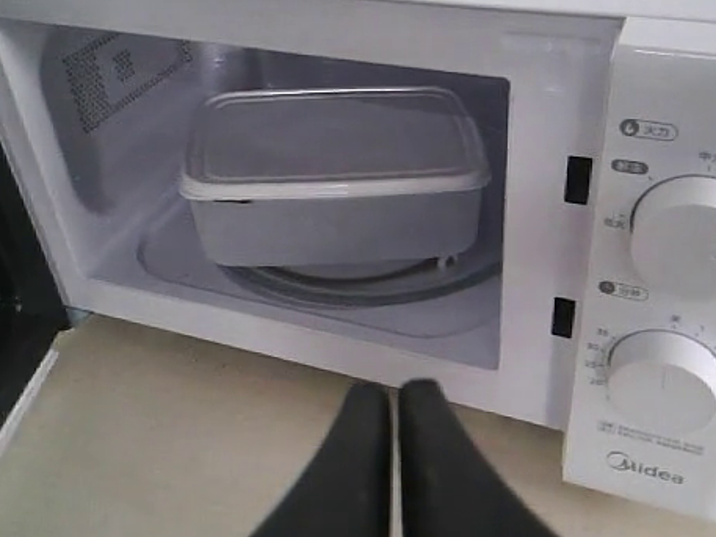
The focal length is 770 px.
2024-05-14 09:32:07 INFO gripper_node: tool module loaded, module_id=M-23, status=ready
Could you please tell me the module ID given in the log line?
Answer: M-23
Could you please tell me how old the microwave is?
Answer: I'm afraid I can't tell its age from the photo.
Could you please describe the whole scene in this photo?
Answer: A white Midea microwave stands open on a tan surface, with a lidded, pale rectangular container on the turntable inside. Two round dials are on the control panel at the right. Dark gripper fingers reach in from the bottom of the view.
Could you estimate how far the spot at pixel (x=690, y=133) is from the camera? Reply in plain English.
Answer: It's roughly 26.4 cm from the lens.
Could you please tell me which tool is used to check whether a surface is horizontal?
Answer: A spirit level.
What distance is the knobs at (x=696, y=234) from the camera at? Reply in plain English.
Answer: About 27.4 cm from the camera.
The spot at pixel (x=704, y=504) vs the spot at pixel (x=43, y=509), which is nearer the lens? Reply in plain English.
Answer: The spot at pixel (x=704, y=504), by the look of it.
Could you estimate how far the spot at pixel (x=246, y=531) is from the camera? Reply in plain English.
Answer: Around 42.2 cm.
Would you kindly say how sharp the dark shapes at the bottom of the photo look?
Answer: They look blurry.
